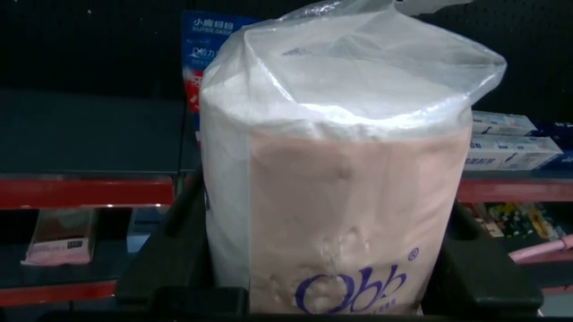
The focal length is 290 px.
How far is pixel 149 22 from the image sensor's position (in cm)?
50.1

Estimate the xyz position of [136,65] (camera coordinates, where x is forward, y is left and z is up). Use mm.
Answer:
(500, 245, 161)

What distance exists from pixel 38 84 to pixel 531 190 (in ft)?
2.721

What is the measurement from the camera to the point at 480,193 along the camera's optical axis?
19.82 inches

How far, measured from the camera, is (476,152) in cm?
45.7

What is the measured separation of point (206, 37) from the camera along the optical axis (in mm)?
281

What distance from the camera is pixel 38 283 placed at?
0.651 metres

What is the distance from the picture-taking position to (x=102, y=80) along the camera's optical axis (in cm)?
46.6

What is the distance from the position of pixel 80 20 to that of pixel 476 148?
2.172 ft

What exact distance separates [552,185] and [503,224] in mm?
532

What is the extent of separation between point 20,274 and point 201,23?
72.4 centimetres

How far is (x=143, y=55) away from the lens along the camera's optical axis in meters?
0.517

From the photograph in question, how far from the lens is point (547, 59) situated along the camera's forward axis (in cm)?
70.3

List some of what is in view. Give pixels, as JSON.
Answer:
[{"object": "wrapped roll", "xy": [349, 179]}]

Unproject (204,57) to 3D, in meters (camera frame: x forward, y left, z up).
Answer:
(0.293, 0.076, 0.103)

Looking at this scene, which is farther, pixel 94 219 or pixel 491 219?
pixel 491 219

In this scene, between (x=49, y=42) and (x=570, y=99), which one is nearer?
(x=49, y=42)

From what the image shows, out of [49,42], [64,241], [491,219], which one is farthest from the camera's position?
[491,219]
